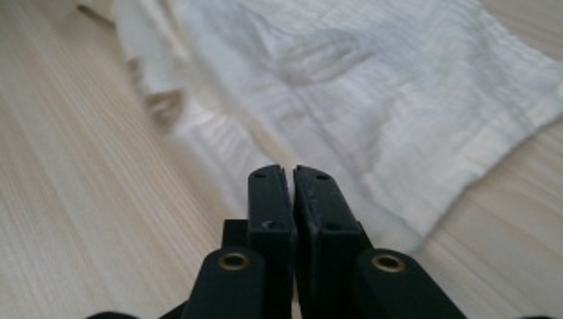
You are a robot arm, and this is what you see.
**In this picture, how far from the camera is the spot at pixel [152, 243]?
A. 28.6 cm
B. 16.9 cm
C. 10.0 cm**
B. 16.9 cm

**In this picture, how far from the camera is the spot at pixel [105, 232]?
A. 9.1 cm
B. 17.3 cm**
B. 17.3 cm

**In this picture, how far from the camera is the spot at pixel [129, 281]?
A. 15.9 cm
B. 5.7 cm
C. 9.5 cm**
A. 15.9 cm

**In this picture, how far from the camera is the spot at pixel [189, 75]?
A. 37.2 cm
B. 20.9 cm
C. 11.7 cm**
B. 20.9 cm

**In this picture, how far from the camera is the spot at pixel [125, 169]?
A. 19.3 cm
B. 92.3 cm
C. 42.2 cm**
A. 19.3 cm

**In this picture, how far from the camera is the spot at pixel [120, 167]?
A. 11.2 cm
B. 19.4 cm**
B. 19.4 cm

